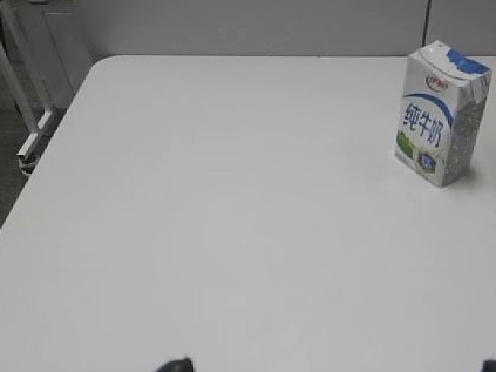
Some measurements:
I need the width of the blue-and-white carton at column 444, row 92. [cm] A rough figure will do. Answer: 7
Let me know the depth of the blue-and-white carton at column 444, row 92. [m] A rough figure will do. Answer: 0.47
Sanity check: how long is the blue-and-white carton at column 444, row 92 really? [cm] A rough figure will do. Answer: 11
